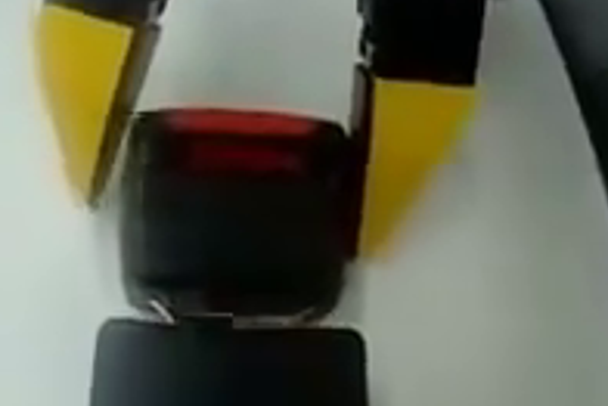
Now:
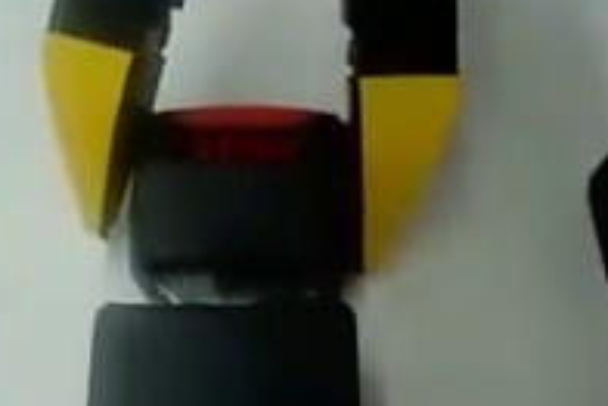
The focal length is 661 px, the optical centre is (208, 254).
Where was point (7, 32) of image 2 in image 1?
out of view
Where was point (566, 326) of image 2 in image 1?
[61, 284]
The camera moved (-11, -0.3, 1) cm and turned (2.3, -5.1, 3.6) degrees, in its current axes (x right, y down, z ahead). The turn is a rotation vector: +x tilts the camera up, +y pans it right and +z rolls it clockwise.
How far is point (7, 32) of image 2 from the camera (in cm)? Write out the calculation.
Match in image 1: out of view, so can't triangulate
Depth by eye ~ 21.3 cm
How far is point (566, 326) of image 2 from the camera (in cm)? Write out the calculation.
Match in image 1: (61, 284)
Lens distortion: too large to triangulate
Depth by eye ~ 14.7 cm
